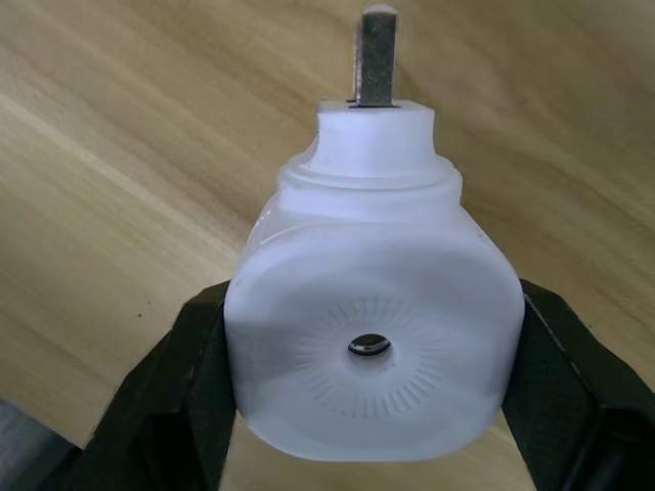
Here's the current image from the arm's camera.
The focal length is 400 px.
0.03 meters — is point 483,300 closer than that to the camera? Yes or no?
no
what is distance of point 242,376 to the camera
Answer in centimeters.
7.7 centimeters
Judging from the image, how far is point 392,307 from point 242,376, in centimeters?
3.2 centimeters
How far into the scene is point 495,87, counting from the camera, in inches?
4.4 inches
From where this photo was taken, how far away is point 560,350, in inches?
2.5 inches
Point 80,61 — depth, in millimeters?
117 millimeters
